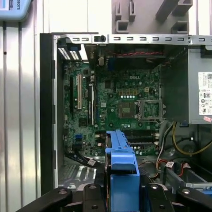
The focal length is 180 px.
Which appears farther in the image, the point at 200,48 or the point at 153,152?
the point at 153,152

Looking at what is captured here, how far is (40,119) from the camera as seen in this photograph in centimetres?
28.9

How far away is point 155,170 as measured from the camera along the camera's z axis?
0.441 meters

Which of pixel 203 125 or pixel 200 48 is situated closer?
pixel 200 48

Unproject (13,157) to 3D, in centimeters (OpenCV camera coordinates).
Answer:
(-24.5, 13.6, 46.2)

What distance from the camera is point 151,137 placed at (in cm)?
44.4

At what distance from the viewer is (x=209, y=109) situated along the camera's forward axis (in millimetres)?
311

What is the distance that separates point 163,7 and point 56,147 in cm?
39.8

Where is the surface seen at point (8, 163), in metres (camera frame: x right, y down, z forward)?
(-0.259, 0.151, 0.462)

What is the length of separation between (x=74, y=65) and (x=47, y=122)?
0.207 m

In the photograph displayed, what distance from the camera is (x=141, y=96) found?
0.450m

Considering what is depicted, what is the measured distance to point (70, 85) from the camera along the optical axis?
442 mm

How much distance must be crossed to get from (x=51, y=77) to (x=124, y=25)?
24.9cm

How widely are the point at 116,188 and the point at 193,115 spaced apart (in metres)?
0.241

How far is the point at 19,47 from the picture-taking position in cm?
46.8

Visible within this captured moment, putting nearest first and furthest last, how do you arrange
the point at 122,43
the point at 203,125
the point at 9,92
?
the point at 122,43 → the point at 203,125 → the point at 9,92

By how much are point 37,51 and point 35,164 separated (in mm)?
299

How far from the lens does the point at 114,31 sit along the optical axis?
0.457 m

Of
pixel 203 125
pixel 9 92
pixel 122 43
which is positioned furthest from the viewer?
pixel 9 92

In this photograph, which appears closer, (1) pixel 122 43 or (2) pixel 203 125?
(1) pixel 122 43

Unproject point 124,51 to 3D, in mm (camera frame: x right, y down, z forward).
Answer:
(32, -96, 312)

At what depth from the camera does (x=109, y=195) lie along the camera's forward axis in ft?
0.418

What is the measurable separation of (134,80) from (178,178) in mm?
245
